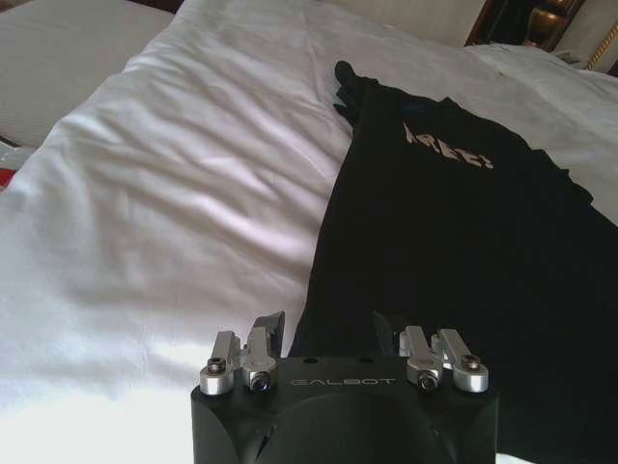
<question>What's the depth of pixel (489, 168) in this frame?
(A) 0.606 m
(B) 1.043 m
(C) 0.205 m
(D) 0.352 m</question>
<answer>A</answer>
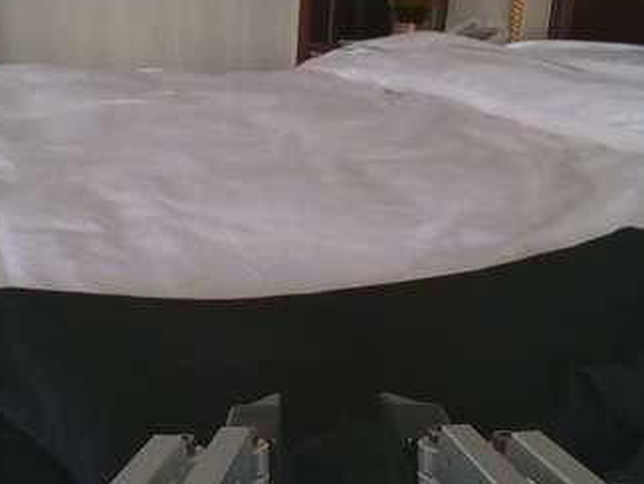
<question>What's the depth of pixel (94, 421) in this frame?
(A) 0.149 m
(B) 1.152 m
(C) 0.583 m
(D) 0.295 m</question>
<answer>D</answer>
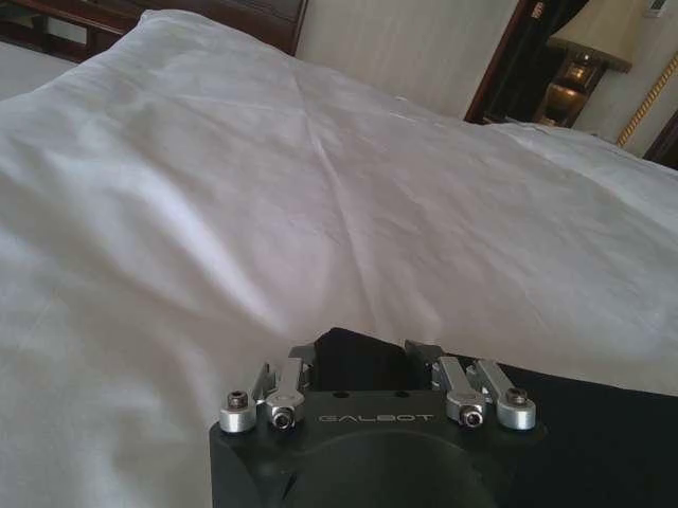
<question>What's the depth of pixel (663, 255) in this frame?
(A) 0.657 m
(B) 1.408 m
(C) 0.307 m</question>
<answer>A</answer>
